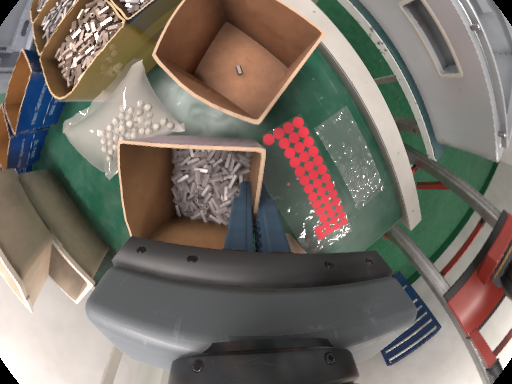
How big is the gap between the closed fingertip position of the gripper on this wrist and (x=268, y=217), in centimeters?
8.2

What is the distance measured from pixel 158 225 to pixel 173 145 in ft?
0.468

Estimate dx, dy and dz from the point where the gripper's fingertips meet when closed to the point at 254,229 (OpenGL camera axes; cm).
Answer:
(0.4, -3.0, 6.2)

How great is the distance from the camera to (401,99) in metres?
0.952

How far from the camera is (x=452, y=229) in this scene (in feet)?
5.112

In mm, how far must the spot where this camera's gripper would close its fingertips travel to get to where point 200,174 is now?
85

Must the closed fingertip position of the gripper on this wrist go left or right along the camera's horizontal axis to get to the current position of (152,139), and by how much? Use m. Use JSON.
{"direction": "left", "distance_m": 0.092}

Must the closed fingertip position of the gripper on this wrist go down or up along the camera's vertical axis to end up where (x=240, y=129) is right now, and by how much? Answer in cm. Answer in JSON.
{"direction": "up", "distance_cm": 9.0}

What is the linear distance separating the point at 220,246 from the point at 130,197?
0.118 meters

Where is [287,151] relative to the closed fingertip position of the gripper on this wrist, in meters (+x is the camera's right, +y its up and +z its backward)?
(0.052, 0.061, -0.063)

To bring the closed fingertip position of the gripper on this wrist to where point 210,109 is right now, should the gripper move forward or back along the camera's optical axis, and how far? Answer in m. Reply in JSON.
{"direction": "forward", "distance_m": 0.033}

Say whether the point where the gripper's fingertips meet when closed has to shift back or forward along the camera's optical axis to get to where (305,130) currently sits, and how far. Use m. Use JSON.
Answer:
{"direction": "forward", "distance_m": 0.052}

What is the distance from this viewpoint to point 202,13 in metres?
0.129

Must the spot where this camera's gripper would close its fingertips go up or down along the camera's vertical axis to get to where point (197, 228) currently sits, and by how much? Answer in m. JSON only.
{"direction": "down", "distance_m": 0.051}

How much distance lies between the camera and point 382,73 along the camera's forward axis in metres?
0.885

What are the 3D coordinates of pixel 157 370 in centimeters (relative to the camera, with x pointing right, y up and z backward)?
(-34.6, -62.7, -35.7)

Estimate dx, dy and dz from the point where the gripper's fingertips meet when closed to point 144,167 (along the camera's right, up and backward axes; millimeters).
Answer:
(-118, 27, 32)

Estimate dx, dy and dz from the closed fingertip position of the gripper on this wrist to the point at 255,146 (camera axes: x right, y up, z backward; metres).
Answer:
(0.004, 0.033, 0.076)

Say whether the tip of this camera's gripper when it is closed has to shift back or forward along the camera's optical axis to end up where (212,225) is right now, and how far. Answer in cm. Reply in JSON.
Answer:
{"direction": "forward", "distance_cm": 5.3}

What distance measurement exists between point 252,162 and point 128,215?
154 mm
